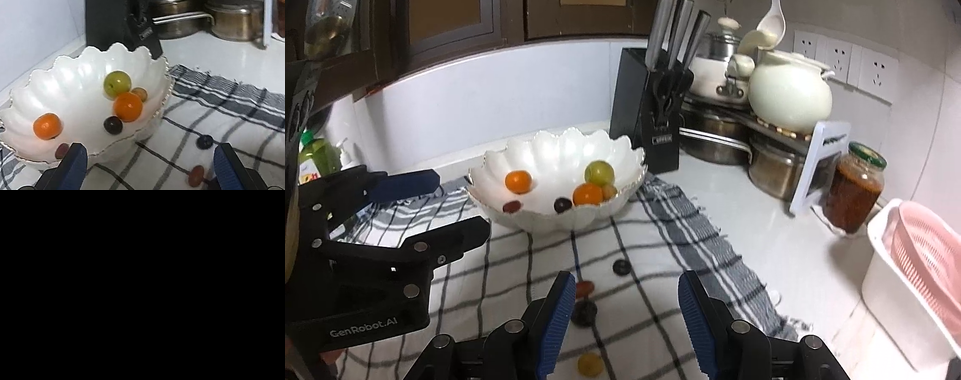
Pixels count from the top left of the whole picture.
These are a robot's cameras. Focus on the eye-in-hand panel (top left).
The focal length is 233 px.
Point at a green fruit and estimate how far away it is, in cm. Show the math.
Pixel: (117, 85)
Opposite edges: (103, 91), (129, 76)
Size in the image = sqrt((129 - 103)^2 + (91 - 76)^2) = 30 px
True size: about 5.0 cm
Depth = focal length * true size / size in the image = 233 * 5.0 / 30 = 38.8 cm
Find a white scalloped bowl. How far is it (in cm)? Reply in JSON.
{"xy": [63, 87], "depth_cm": 43.4}
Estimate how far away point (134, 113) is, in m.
0.342
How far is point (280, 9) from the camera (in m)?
0.475
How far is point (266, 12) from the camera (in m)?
0.418
